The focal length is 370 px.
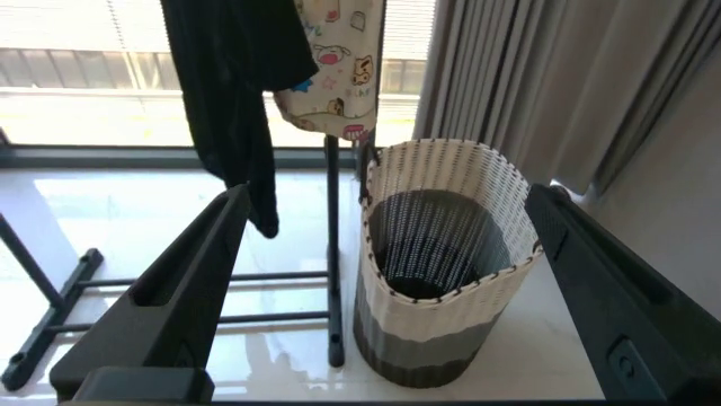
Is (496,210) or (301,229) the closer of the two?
(496,210)

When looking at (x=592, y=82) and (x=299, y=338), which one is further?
(x=592, y=82)

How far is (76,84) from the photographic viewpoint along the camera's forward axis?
1223 mm

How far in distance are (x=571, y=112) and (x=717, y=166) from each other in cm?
44.4

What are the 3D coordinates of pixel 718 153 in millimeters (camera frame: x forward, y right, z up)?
(1056, 1062, 138)

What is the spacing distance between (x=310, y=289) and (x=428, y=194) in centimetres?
42.3

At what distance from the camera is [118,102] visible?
1.259m

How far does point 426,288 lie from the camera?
3.473ft

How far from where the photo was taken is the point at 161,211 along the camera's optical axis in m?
1.230

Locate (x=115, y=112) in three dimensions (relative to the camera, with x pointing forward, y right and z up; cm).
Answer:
(127.3, -85.3, 31.4)

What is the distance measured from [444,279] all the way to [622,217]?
78.0 centimetres

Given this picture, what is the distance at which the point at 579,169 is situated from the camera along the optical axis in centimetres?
145.9

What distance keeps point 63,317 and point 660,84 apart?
1958mm

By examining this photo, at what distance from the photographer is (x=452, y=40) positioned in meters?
1.127

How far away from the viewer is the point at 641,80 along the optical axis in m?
1.258

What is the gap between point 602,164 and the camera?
1449 millimetres

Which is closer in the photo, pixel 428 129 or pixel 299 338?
pixel 299 338

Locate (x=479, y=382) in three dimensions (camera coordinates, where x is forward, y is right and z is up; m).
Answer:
(0.864, 0.292, -0.435)

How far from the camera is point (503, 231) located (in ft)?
2.742

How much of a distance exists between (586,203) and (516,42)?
752 mm

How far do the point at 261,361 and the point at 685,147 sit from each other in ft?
4.640
